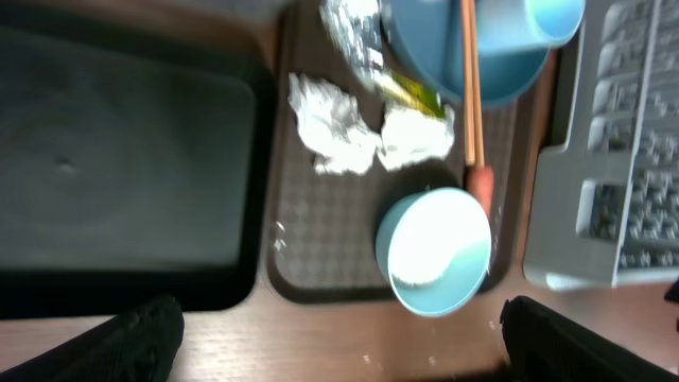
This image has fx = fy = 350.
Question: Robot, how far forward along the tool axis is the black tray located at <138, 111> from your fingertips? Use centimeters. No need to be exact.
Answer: 18

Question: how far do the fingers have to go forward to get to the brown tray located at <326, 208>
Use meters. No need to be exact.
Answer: 0.21

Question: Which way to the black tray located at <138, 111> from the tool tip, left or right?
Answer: left

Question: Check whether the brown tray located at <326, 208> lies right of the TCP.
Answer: no

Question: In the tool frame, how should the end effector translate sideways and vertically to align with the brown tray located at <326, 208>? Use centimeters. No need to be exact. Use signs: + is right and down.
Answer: -1, 8

